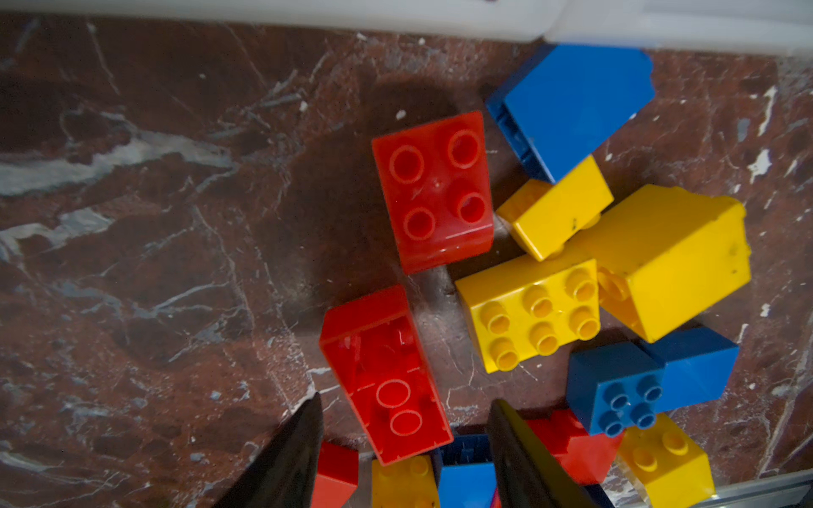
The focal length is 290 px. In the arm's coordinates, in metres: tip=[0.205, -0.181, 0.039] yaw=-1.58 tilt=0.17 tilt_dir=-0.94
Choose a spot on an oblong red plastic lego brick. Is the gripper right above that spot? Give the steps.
Oblong red plastic lego brick: pixel (387, 374)
Where the gripper would land: (397, 386)
Offset right in the picture ≈ -0.004 m
Offset up in the picture ≈ 0.005 m
Picture right, in the arm's axes = (cos(yaw), sin(yaw)) = (cos(-1.58), sin(-1.58)) = (-0.009, -1.000)
Picture up, in the arm's axes = (-sin(yaw), cos(yaw)) = (1.000, -0.009)
Move = offset right × picture right + offset up × picture up = -0.004 × (-0.009, -1.000) + 0.005 × (1.000, -0.009) = (0.005, 0.004) m
New position = tip + move = (0.205, -0.181) + (0.005, 0.004) = (0.210, -0.177) m
Distance to move = √(0.005² + 0.004²) = 0.006 m
Lined up (within 0.02 m)? 0.006 < 0.02, so yes
